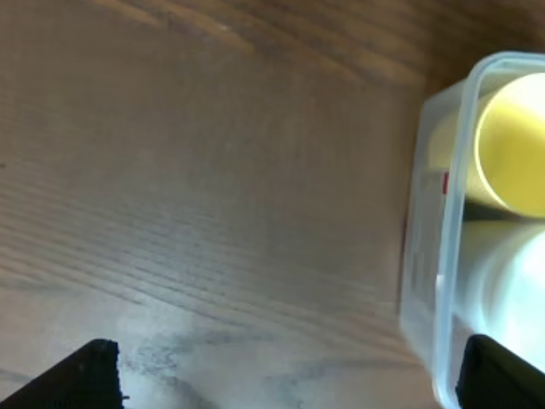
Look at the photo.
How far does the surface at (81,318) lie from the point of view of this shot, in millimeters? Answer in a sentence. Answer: In this image, the depth of the surface at (81,318) is roughly 336 millimeters.
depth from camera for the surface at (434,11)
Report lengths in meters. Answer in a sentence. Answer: The surface at (434,11) has a depth from the camera of 0.331 meters.
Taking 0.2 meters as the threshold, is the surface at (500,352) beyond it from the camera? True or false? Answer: False.
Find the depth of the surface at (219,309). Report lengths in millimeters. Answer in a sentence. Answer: In camera coordinates, the surface at (219,309) has a depth of 343 millimeters.
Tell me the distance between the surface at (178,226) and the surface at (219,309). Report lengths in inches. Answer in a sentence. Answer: The distance separating the surface at (178,226) and the surface at (219,309) is roughly 2.4 inches.
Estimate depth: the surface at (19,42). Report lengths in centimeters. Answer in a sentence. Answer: In camera coordinates, the surface at (19,42) has a depth of 31.3 centimeters.
